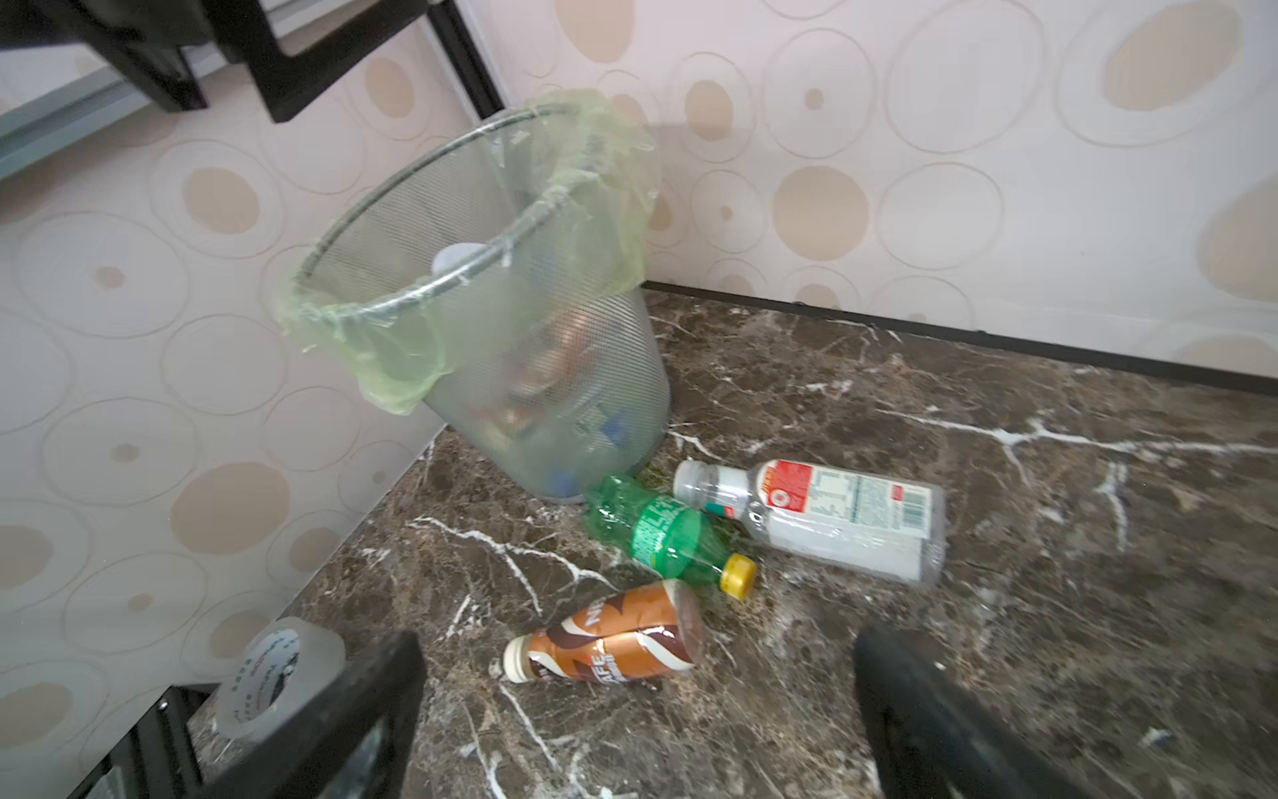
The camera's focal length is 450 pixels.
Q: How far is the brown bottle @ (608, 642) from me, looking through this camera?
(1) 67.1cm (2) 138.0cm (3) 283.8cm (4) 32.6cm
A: (4)
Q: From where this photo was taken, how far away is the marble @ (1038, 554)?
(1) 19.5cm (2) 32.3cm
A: (2)
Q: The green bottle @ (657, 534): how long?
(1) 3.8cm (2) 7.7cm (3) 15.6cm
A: (3)
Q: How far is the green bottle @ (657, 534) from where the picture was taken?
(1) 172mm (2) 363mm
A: (2)
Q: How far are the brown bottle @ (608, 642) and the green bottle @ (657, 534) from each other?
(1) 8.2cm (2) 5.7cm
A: (1)
